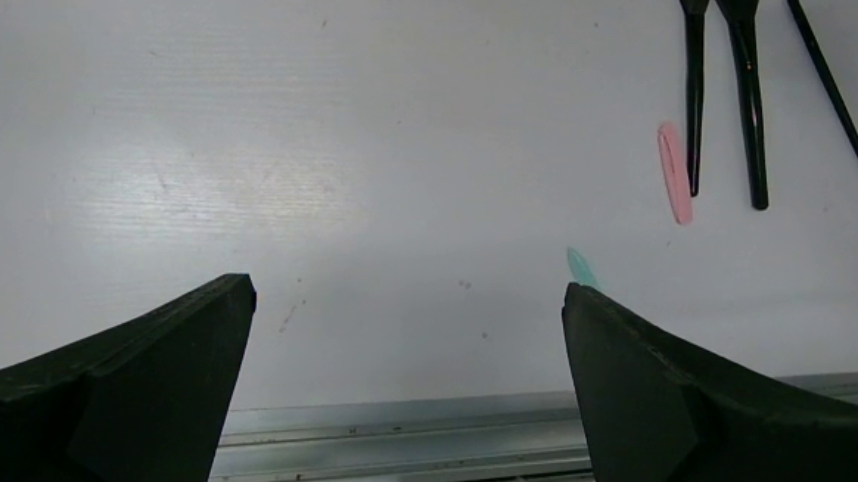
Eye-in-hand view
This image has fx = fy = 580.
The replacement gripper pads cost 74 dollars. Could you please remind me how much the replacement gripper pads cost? 74 dollars
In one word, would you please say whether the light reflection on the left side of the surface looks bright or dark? Bright
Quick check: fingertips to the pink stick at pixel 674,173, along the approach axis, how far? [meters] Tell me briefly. 0.236 m or so.
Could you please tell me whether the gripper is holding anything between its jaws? No, there is nothing held between the jaws.
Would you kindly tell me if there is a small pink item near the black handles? Yes, there is.
